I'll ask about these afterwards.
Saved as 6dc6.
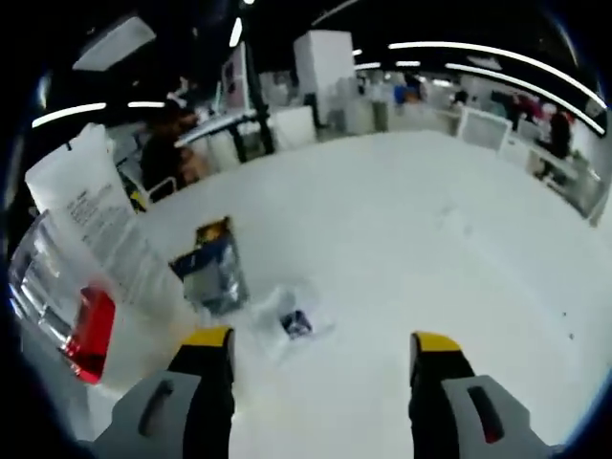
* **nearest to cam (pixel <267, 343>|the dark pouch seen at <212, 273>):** Pixel <267, 343>.
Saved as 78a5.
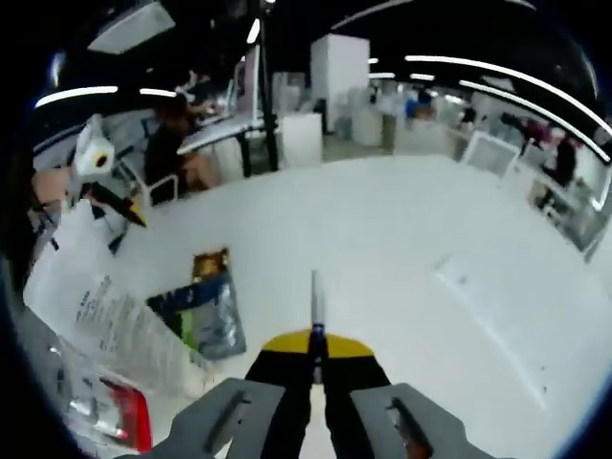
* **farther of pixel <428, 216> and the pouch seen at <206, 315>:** Pixel <428, 216>.
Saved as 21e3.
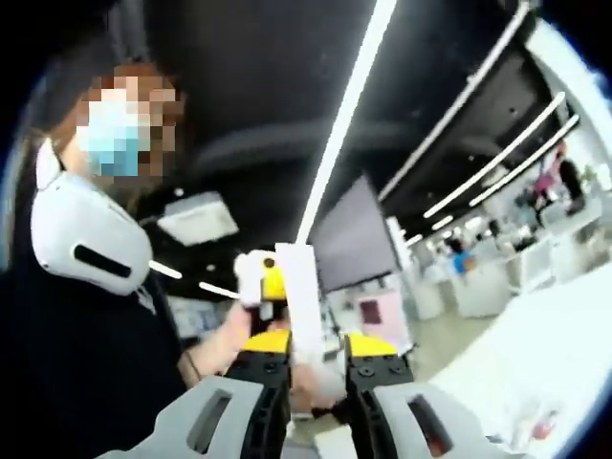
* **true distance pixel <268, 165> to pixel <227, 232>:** 1193 mm.
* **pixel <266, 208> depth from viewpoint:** 3193 mm.
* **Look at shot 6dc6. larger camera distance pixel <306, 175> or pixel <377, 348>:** Pixel <306, 175>.
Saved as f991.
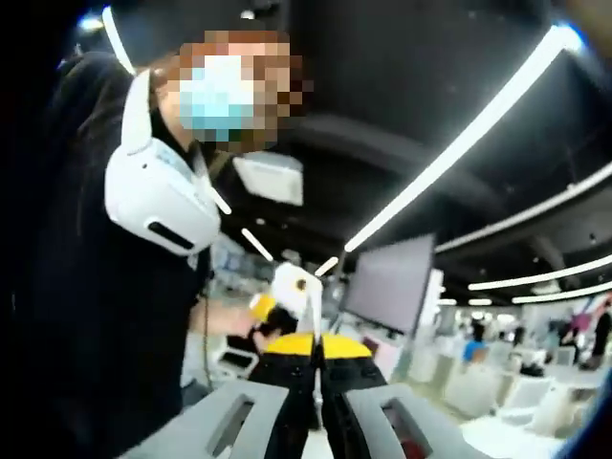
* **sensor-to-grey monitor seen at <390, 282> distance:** 777 mm.
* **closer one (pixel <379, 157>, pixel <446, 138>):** Pixel <446, 138>.
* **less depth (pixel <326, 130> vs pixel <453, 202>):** Pixel <326, 130>.
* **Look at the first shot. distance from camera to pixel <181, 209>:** 356 mm.
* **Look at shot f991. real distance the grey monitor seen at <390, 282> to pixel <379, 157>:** 1882 mm.
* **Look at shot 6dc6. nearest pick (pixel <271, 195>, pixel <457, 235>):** Pixel <457, 235>.
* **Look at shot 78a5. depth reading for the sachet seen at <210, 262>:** 270 mm.
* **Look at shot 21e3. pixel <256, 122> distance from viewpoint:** 1791 mm.
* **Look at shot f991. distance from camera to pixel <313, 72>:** 1449 mm.
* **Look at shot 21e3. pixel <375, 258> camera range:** 671 mm.
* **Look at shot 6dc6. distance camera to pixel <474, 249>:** 191 mm.
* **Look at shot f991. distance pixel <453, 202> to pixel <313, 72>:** 2439 mm.
